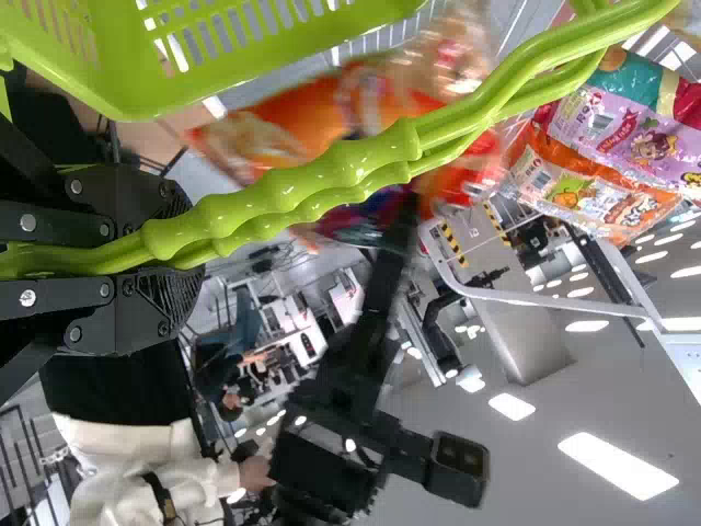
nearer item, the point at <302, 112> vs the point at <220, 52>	the point at <302, 112>
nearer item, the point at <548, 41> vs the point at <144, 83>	the point at <548, 41>
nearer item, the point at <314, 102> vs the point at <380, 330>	the point at <314, 102>
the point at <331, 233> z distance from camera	12.0 inches
